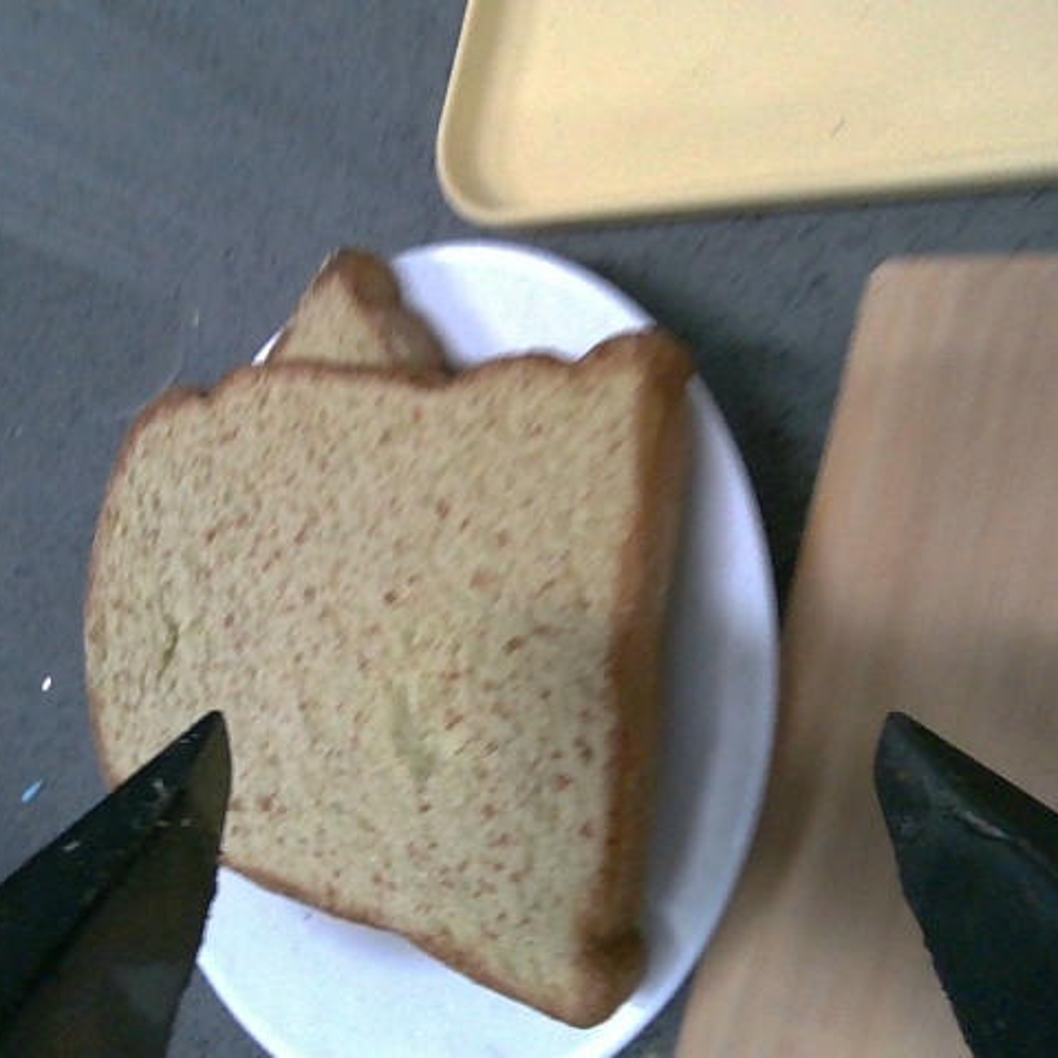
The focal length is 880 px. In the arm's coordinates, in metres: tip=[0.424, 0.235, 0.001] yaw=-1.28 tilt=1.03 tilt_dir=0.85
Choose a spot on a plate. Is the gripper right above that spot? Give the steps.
Plate: pixel (728, 598)
Where the gripper would land: (750, 757)
Gap right in the image ≈ 0.000 m
Gap up in the image ≈ 0.026 m
Image right, in the arm's axes = (cos(yaw), sin(yaw)) = (cos(-1.28), sin(-1.28)) = (0.287, -0.958)
Image up, in the arm's axes = (-sin(yaw), cos(yaw)) = (0.958, 0.287)
Move = gap right × image right + gap up × image up = 0.000 × (0.287, -0.958) + 0.026 × (0.958, 0.287) = (0.025, 0.007) m
Goal = tip + move = (0.424, 0.235) + (0.025, 0.007) = (0.449, 0.242) m
Distance to move = √(0.025² + 0.007²) = 0.026 m
Lined up (within 0.02 m)? 0.026 ≥ 0.02, so no
